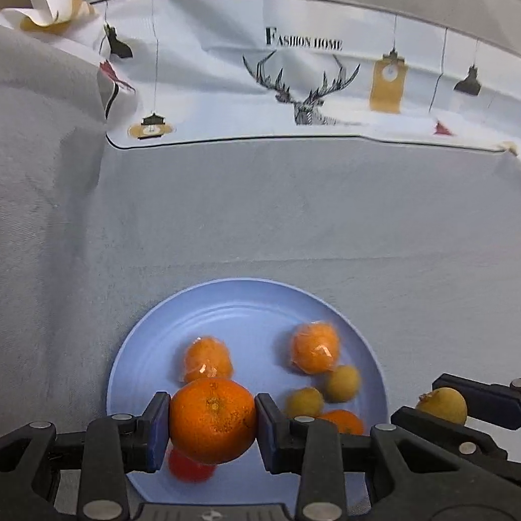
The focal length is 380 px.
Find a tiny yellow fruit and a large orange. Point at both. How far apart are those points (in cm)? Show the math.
Tiny yellow fruit: at (344, 382), depth ≈ 25.9 cm
Large orange: at (212, 414), depth ≈ 13.0 cm
Offset in the image plane ≈ 9.6 cm
Depth offset = 25.9 − 13.0 = 12.9 cm
Straight-line distance = √(offset in the image plane² + depth offset²) = √(9.6² + 12.9²) = 16.1 cm
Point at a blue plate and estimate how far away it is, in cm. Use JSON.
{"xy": [254, 316], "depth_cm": 30.1}
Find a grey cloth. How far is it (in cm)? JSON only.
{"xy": [416, 241], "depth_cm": 37.9}
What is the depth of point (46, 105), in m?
0.276
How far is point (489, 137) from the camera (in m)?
0.512
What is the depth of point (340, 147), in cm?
46.2
